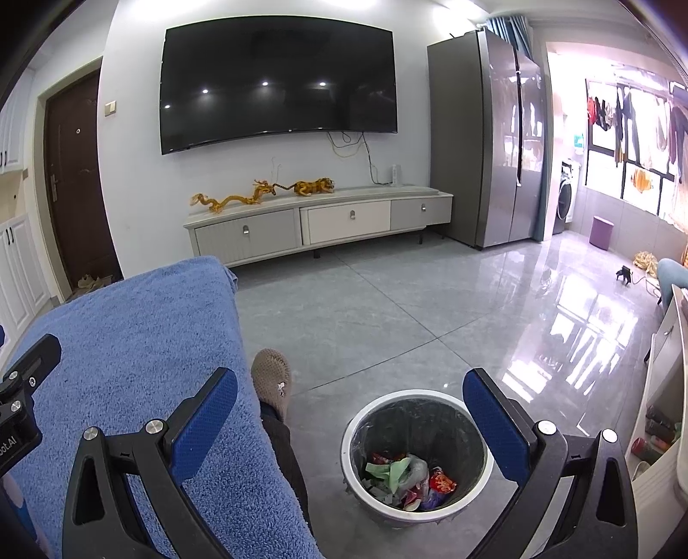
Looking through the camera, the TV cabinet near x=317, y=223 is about 58.4 inches away.
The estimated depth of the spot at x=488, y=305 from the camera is 46.0 inches.
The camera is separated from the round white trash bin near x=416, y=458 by 17.4 inches.
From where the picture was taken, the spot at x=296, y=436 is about 24.9 inches away.
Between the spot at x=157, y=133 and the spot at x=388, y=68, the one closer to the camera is the spot at x=157, y=133.
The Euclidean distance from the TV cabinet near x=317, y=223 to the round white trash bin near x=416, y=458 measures 51.5 inches.
